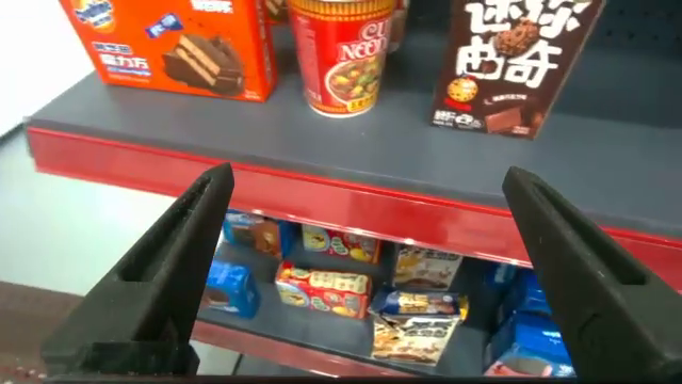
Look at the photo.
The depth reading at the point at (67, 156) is 12.4 in.
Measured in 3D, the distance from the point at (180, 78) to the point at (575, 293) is 13.8 in.
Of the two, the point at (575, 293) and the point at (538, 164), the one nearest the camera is the point at (575, 293).
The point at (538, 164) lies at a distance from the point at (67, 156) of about 16.2 in.
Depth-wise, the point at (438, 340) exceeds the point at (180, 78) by 7.1 in.
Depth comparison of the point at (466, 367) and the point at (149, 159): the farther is the point at (466, 367).
